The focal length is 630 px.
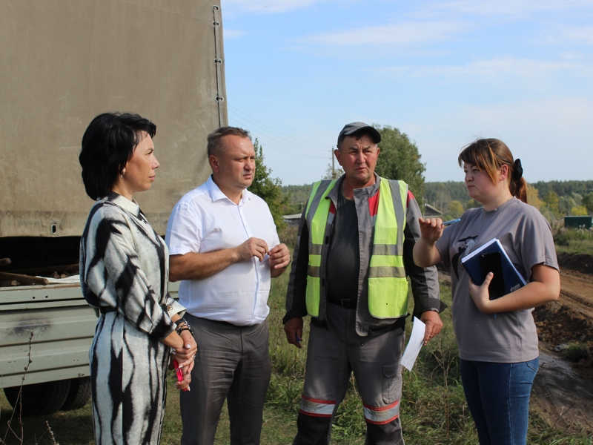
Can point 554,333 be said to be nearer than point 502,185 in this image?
No

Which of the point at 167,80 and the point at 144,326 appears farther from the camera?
the point at 167,80

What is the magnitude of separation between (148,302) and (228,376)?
1.09m

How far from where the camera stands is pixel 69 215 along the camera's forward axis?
14.1ft

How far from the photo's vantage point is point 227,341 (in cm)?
326

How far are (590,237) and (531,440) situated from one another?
1166 inches

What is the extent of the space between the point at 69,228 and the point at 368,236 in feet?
6.89

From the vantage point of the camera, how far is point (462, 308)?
2.89 meters

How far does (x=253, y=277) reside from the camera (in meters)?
3.33

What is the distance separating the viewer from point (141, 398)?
2.39 m

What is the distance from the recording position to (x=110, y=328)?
2375 mm

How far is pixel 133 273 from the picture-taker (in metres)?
2.34

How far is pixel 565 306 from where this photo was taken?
13.0m

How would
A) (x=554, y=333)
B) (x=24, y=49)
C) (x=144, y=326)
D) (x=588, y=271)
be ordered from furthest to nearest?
1. (x=588, y=271)
2. (x=554, y=333)
3. (x=24, y=49)
4. (x=144, y=326)

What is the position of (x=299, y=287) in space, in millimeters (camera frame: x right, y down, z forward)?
(16, 387, 3770)

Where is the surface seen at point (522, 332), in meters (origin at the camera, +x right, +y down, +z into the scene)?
(0.99, 0.48, 2.74)

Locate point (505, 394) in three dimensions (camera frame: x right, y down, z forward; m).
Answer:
(0.90, 0.74, 2.69)

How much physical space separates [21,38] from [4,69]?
8.7 inches

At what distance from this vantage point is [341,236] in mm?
3568

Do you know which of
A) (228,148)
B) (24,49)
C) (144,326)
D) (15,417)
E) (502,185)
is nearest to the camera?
(144,326)

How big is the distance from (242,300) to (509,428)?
1416 millimetres

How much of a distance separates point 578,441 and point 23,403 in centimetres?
434
